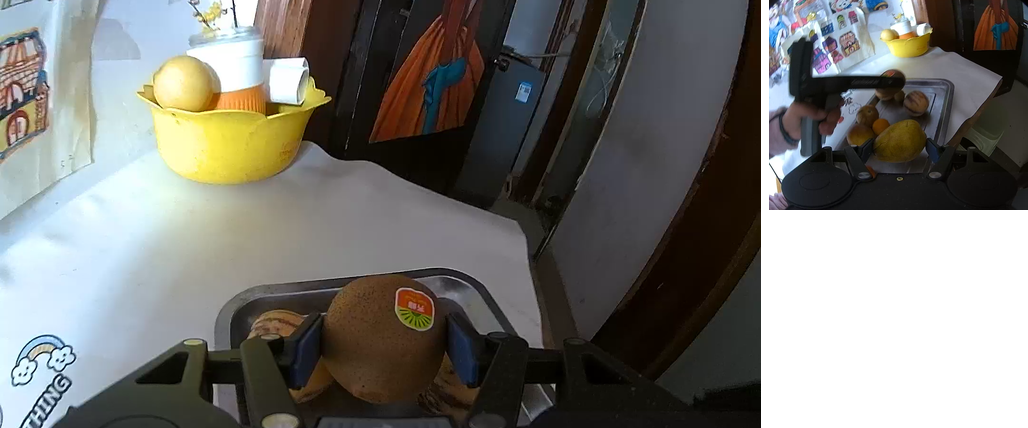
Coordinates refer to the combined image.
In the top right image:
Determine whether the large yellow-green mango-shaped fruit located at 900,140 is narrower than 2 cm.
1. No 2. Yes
1

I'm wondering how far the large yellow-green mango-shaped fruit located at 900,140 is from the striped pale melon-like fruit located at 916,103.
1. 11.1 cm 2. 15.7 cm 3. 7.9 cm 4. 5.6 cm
1

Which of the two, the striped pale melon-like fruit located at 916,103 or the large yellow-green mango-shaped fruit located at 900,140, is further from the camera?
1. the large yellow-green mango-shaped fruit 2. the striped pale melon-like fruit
2

